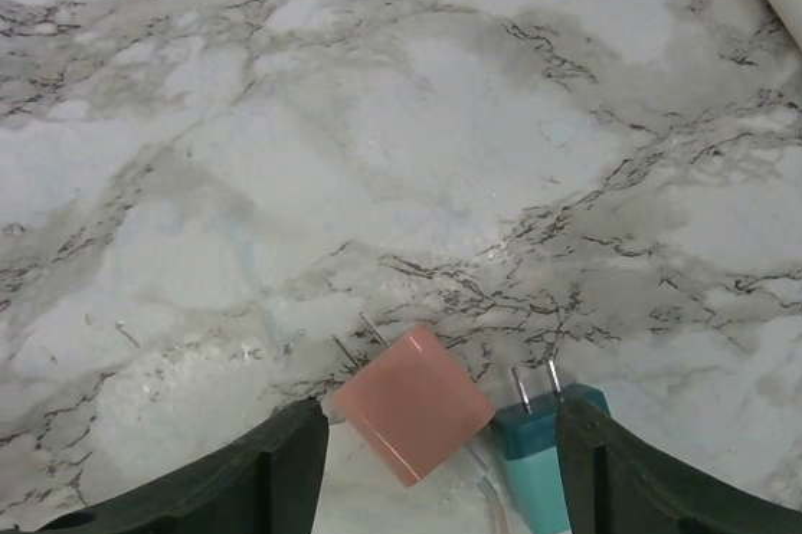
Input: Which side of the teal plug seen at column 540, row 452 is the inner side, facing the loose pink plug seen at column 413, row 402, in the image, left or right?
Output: Left
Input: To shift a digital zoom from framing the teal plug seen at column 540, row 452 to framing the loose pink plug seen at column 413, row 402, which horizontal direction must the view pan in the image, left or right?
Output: Left
